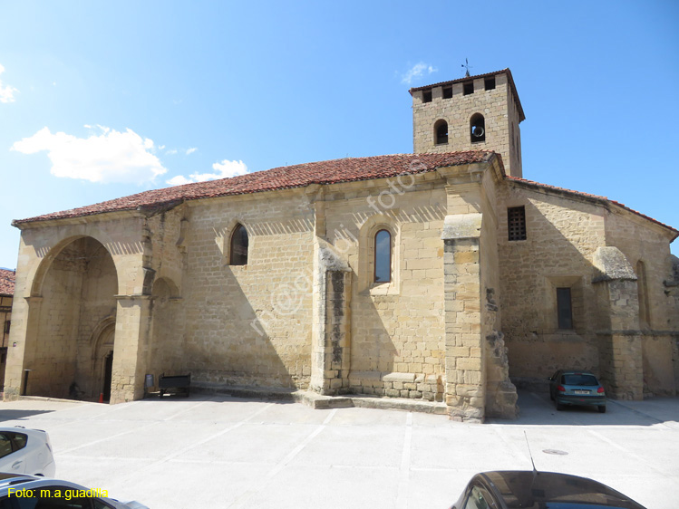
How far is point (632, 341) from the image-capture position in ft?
43.5

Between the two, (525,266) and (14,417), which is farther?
(525,266)

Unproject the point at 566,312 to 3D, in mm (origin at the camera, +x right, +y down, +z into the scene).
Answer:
(7928, 2045, 15026)

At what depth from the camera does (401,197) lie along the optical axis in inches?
505

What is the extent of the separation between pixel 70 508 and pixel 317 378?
9409 mm

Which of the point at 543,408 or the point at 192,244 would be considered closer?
the point at 543,408

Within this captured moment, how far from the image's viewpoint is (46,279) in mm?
16345

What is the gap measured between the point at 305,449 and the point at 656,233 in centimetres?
1531

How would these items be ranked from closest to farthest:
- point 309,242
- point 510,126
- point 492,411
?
1. point 492,411
2. point 309,242
3. point 510,126

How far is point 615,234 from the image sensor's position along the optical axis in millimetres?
14872

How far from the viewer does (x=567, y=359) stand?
47.8 ft

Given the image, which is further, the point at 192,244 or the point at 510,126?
the point at 510,126

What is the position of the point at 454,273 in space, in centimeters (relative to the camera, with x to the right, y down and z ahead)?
(298, 48, 1112)

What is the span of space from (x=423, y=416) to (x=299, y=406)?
364 cm

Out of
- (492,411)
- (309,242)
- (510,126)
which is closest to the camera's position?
(492,411)

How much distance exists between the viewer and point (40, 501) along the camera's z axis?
3.32 meters

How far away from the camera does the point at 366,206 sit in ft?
43.5

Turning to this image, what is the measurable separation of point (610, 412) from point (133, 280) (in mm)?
14866

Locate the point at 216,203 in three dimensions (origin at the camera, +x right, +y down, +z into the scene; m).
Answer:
(-4.49, -1.86, 15.60)

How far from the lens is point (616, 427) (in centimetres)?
1021

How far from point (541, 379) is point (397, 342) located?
20.0 ft

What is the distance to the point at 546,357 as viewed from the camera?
14.8 metres

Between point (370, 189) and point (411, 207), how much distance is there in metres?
1.42
